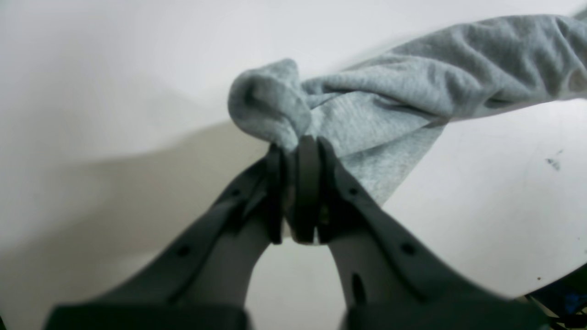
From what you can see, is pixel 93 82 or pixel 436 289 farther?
pixel 93 82

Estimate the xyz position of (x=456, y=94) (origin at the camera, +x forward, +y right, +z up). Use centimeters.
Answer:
(16.8, 10.8, 5.0)

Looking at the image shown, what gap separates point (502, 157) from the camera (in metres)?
0.192

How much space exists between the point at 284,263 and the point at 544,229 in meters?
0.206

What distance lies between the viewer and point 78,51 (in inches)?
8.22

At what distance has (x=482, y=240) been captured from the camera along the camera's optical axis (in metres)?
0.194

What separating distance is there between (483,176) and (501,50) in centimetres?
9.1

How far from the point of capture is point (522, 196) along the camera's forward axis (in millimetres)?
192

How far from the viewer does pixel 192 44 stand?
20.4 centimetres

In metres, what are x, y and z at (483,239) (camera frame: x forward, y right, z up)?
(0.194, 0.145, -0.056)

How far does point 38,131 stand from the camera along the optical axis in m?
0.211

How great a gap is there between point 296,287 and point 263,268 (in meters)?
0.031

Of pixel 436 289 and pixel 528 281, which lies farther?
pixel 528 281

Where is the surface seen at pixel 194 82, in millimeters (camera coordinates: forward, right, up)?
(205, -86, 71)

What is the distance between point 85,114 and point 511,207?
357 millimetres

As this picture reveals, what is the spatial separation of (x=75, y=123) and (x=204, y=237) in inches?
8.93

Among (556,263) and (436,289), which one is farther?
(556,263)

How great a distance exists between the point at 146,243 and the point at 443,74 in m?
0.264

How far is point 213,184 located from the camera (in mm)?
207

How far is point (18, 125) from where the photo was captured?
21.2 cm

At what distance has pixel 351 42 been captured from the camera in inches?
7.75
